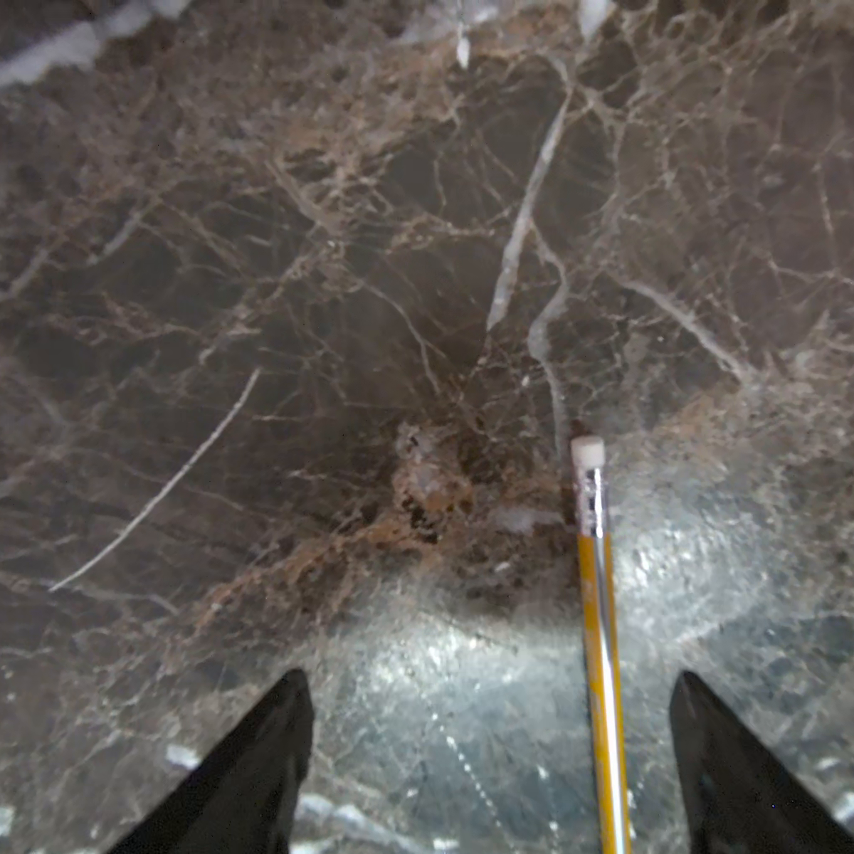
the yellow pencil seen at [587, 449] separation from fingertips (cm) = 5
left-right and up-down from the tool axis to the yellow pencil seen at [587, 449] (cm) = 2 to the right, then 4 up
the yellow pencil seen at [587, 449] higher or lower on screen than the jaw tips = higher
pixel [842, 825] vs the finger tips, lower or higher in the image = lower
